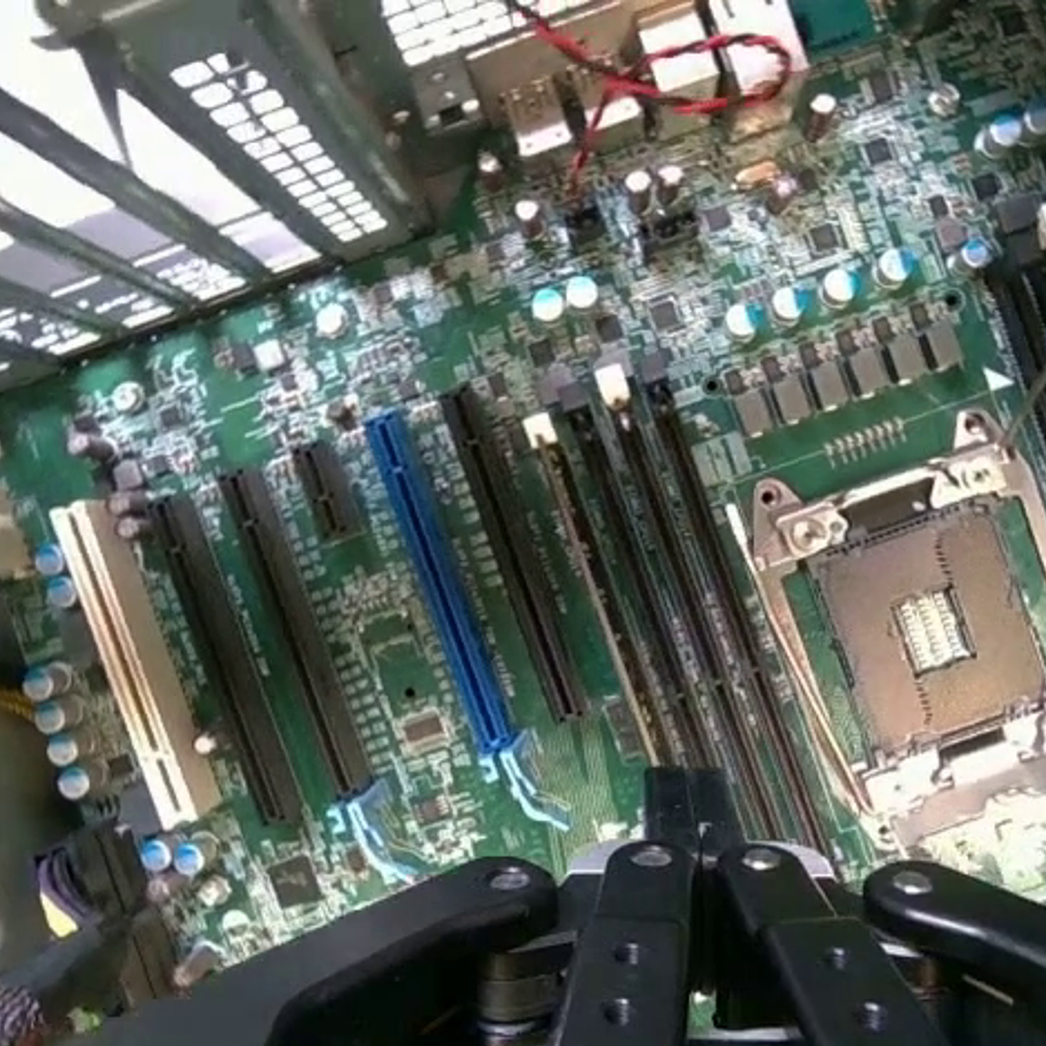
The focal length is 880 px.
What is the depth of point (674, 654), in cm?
22.8
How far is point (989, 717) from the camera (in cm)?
22.7
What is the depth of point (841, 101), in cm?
22.8
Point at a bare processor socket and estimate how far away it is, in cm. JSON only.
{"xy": [933, 636], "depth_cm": 22.9}
